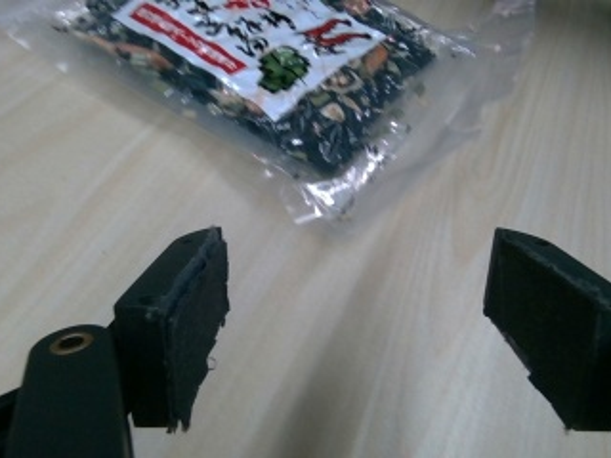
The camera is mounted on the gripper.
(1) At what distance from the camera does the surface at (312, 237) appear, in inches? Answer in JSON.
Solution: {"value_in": 7}
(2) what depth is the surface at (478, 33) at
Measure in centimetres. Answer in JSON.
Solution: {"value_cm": 28}
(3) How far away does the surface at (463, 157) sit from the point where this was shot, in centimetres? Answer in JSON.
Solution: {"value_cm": 21}
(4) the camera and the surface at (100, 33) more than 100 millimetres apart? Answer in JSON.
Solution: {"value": true}
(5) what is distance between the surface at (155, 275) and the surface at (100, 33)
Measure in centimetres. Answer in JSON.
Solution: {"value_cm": 20}
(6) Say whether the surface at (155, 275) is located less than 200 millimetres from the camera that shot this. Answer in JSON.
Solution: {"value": true}
